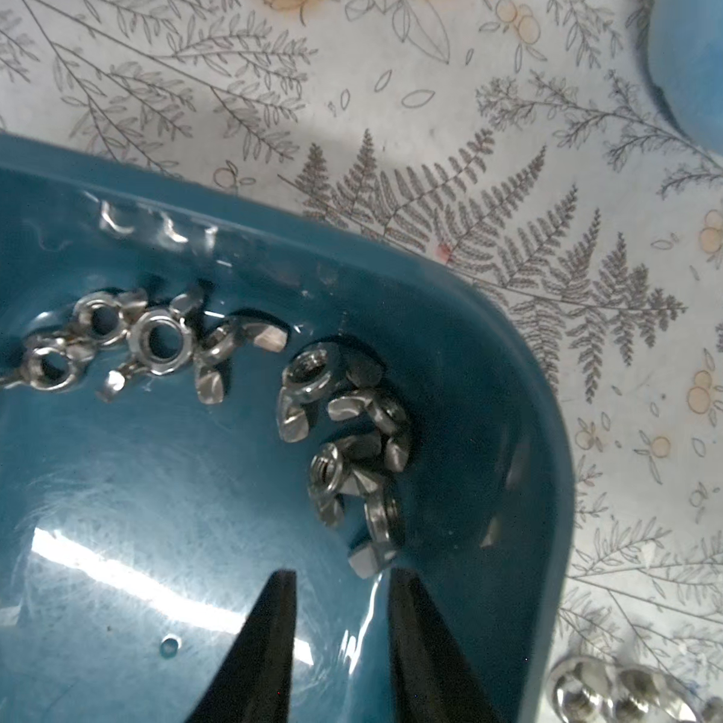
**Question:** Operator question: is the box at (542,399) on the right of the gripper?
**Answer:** yes

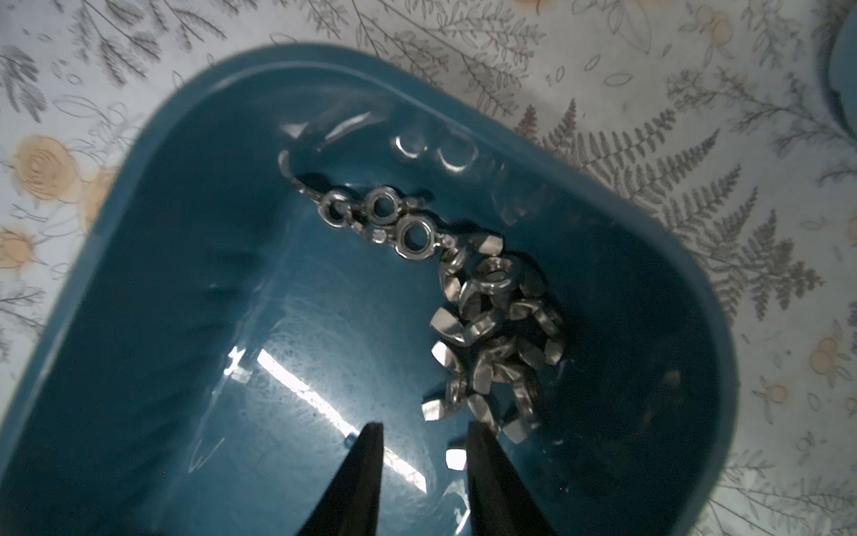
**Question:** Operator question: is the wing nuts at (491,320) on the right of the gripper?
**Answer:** yes

